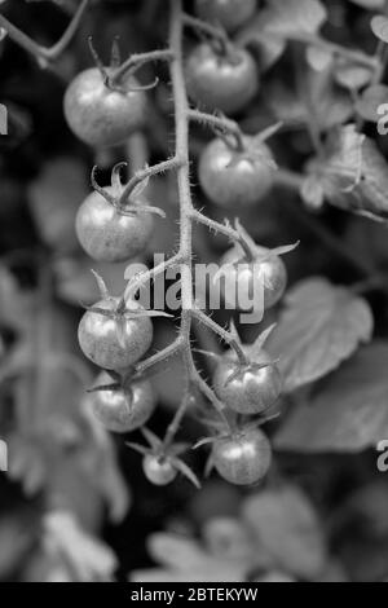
depth from camera for the cherry tomato located at (104, 109)
34.9 cm
Do you think the tomato leaf located at (318, 331) or point (29, 188) is closer to the camera?
The tomato leaf located at (318, 331)
Distance, the tomato leaf located at (318, 331) to the cherry tomato located at (104, 109)?
10.1 cm
Depth reading at point (204, 64)?
37.8 cm
